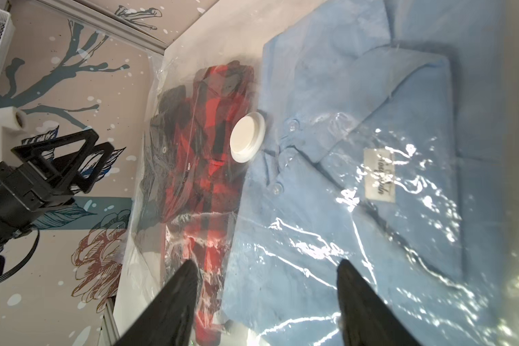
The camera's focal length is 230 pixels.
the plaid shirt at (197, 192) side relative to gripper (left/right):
Left
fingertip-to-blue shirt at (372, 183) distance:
107 millimeters
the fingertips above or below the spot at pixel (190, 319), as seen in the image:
Above
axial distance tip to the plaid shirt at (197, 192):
182 millimeters
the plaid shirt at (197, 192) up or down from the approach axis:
Down
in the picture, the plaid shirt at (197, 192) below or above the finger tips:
Above
